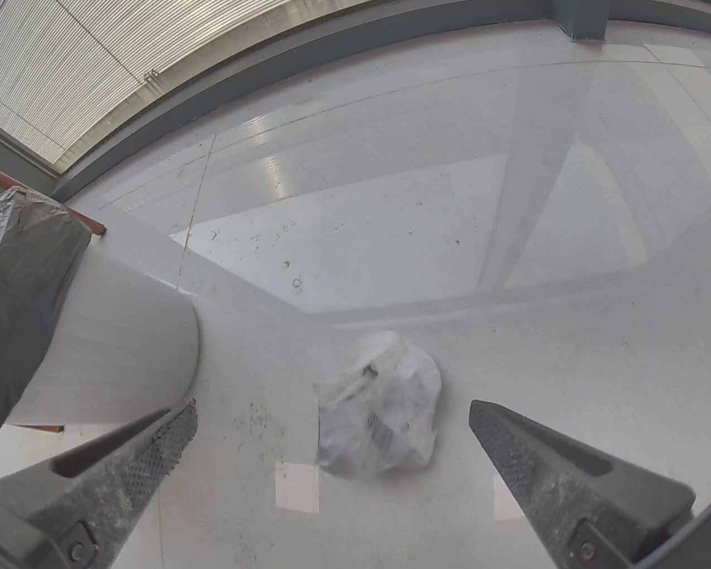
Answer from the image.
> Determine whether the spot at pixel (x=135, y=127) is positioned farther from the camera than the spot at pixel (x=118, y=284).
yes
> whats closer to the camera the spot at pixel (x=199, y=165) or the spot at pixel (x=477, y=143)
spot at pixel (x=477, y=143)
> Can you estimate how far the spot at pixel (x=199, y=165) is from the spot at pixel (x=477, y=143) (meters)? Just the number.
0.449
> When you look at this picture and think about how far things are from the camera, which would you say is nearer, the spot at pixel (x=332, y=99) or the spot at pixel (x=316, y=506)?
spot at pixel (x=316, y=506)
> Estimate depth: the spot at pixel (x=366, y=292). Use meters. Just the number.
0.285
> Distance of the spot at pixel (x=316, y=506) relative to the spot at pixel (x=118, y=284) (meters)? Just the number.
0.277
